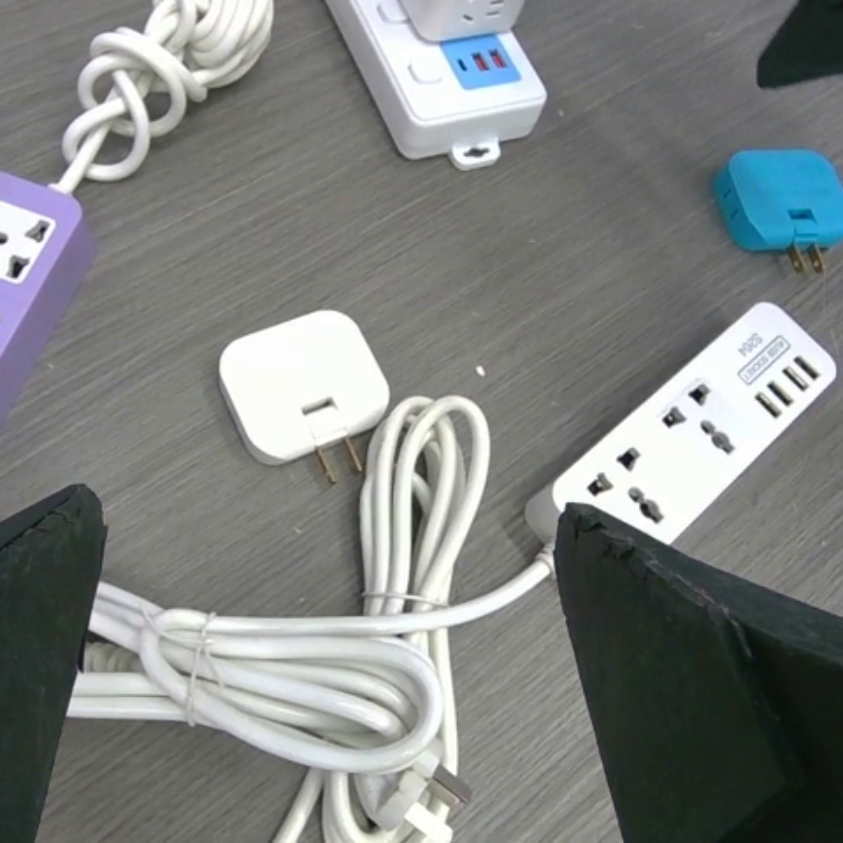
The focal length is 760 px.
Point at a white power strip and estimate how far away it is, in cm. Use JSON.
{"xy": [662, 466], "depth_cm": 31.5}
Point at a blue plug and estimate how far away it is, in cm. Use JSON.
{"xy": [780, 194], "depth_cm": 40.0}
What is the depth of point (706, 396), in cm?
33.2
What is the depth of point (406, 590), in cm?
29.6
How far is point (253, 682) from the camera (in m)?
0.241
